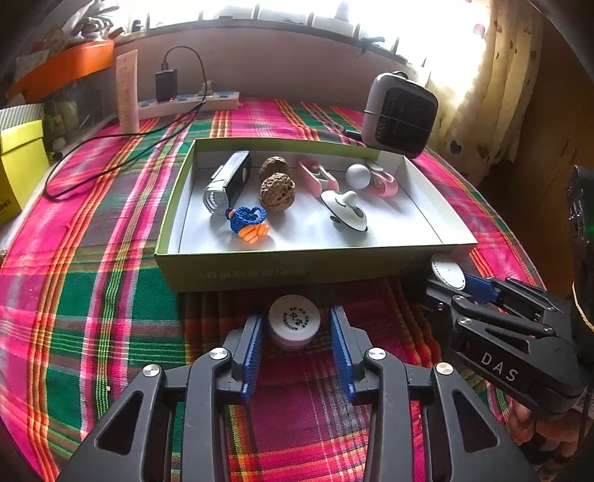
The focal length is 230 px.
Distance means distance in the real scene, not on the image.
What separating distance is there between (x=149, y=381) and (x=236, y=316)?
0.235ft

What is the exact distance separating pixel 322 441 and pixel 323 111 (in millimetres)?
555

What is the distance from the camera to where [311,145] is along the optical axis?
0.22 meters

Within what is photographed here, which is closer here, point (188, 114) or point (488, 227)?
point (488, 227)

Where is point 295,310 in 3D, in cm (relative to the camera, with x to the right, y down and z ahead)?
(-0.1, 3.0, 11.4)

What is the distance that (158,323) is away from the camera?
0.11 m

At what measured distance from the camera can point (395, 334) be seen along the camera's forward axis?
0.13 meters

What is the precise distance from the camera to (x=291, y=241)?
16.7cm

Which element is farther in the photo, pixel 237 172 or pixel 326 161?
pixel 326 161

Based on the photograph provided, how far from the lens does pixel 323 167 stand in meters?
0.24

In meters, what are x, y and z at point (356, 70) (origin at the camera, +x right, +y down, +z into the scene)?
(0.169, -0.512, 0.480)

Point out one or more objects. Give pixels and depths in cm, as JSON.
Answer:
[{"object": "fan heater", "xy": [399, 112], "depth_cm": 27.3}, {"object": "open box", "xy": [237, 272], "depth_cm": 11.8}]

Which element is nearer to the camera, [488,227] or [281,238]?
[281,238]

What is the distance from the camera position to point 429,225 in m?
0.22

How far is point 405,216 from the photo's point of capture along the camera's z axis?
218 mm

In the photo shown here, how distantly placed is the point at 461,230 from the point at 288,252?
172 mm

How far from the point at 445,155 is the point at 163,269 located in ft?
2.90

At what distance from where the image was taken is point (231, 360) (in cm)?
7.6
